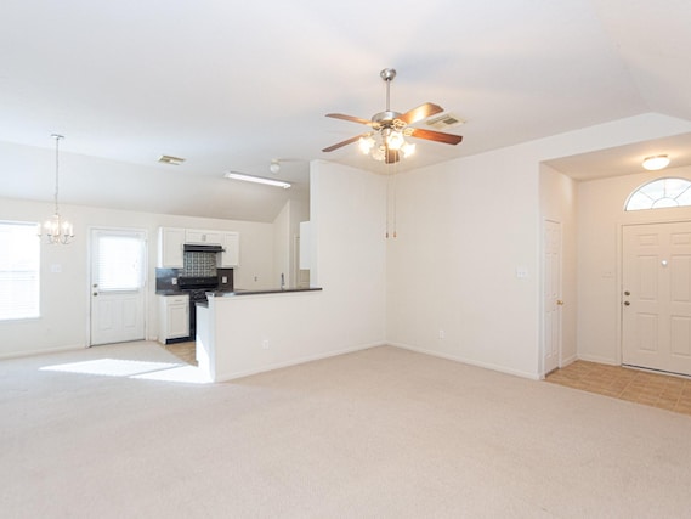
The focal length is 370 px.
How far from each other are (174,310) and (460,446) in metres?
5.35

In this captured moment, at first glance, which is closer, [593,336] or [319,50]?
[319,50]

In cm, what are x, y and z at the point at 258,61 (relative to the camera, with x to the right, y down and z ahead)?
(-62, -141, 263)

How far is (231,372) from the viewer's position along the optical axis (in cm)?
440

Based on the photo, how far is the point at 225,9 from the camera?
6.82 ft

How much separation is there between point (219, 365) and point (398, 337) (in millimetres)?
2868

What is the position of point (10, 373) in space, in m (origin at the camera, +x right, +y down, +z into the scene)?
(-4.15, 1.41, 4.59)

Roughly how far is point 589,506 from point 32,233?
24.2ft

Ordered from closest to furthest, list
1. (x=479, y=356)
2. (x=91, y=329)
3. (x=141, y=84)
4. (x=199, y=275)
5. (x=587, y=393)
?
(x=141, y=84) → (x=587, y=393) → (x=479, y=356) → (x=91, y=329) → (x=199, y=275)

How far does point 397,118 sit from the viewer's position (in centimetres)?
255

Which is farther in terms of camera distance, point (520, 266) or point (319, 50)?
point (520, 266)

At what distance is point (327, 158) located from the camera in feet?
17.1

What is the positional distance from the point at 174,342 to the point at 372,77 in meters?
5.59

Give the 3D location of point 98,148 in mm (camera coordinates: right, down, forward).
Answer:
(-3125, -1401, 4699)

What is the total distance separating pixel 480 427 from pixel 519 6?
301cm

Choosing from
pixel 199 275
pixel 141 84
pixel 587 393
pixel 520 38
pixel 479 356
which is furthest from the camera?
pixel 199 275

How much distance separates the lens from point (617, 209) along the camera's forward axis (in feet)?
16.2

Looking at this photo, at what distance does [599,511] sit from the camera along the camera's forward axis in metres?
2.05

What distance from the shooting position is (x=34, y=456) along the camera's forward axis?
104 inches

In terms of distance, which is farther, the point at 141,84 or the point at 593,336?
the point at 593,336

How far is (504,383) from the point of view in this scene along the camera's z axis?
165 inches

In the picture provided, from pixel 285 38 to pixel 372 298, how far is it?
4242 millimetres

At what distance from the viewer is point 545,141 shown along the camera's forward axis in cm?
423
